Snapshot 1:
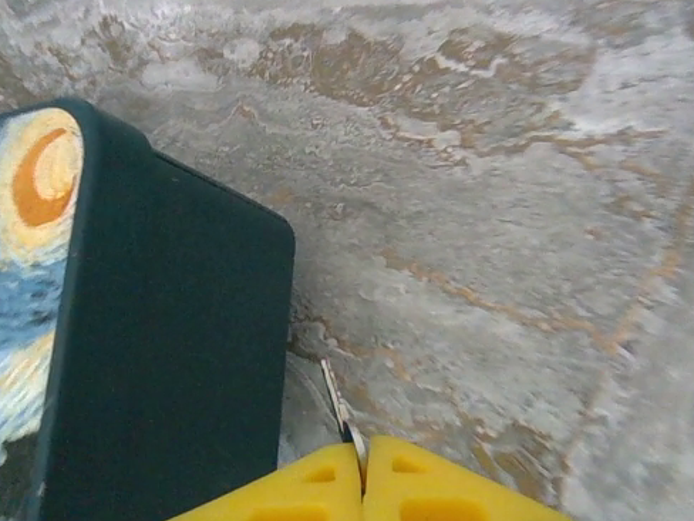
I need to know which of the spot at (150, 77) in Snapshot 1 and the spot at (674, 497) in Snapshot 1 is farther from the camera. The spot at (150, 77) in Snapshot 1.
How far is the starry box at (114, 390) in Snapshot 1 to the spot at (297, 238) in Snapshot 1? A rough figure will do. 10 centimeters.
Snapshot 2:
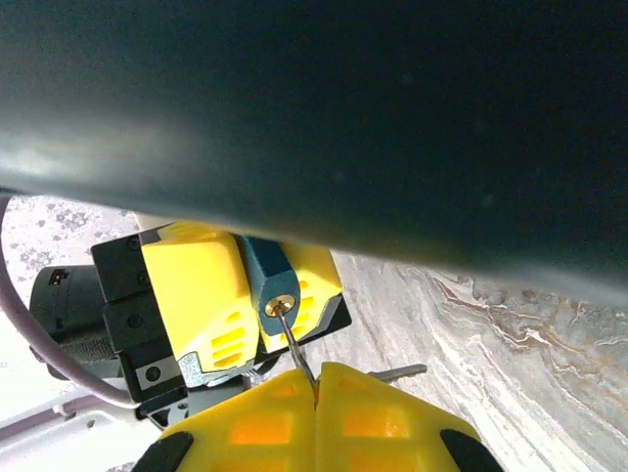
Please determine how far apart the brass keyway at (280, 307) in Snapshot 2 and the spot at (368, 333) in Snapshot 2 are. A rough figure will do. 25 centimeters.
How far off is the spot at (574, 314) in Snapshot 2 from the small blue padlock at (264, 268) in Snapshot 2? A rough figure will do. 10 centimeters.
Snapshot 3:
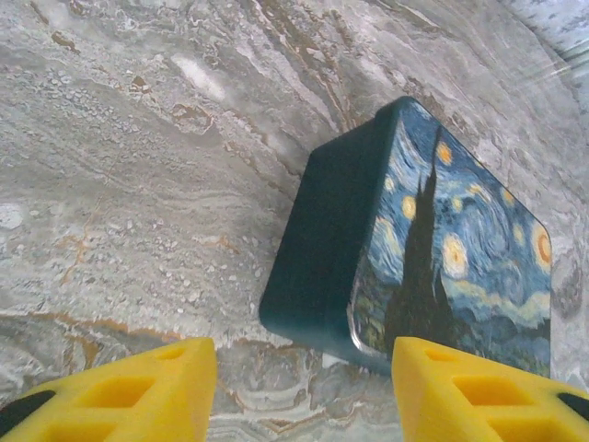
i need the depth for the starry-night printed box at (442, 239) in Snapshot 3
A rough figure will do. 18 centimeters.
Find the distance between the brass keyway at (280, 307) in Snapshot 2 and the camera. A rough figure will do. 11 centimeters.
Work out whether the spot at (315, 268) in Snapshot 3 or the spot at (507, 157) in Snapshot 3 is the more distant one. The spot at (507, 157) in Snapshot 3.
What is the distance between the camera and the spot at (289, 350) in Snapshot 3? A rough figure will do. 20 centimeters.
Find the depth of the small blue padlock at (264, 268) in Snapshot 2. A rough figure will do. 9 centimeters.
